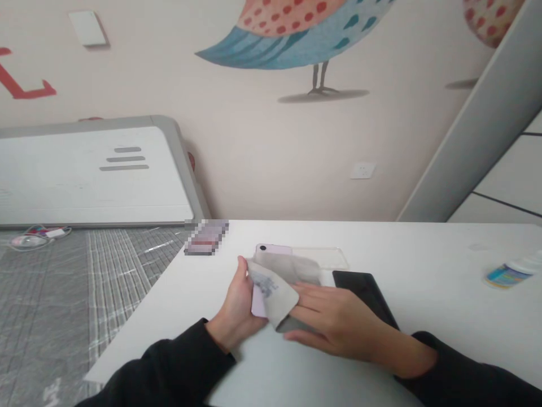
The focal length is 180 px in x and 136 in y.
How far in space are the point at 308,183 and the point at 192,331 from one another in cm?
87.7

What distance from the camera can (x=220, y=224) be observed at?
20.89 inches

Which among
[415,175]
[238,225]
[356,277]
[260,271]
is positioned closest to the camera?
[260,271]

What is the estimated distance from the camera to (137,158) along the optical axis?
2.027ft

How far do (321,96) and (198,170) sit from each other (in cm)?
62.8

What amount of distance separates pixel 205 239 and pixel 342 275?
1.112 ft

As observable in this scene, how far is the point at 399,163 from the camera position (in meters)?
0.973

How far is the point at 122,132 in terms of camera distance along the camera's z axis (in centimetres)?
57.5

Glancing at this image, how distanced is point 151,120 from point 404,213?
4.007ft

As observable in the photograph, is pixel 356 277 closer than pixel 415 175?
Yes

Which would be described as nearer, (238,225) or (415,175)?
(238,225)

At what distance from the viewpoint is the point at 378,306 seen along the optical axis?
315 mm

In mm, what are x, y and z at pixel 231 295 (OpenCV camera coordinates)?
(-58, 175, 247)

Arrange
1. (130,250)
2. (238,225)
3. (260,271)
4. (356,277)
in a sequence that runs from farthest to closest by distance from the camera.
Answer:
1. (130,250)
2. (238,225)
3. (356,277)
4. (260,271)

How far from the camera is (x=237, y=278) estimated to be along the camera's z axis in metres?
0.268

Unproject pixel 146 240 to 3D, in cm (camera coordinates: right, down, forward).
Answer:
(-54.9, 21.6, 72.4)

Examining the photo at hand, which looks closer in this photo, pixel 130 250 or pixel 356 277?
pixel 356 277

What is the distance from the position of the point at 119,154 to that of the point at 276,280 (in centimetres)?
76.9

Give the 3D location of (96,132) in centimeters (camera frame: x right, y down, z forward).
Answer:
(-62.5, -33.5, 57.8)

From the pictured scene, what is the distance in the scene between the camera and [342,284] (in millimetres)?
349

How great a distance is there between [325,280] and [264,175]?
70.3 cm

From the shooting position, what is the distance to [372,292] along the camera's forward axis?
33.7 centimetres

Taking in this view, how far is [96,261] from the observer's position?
612 millimetres
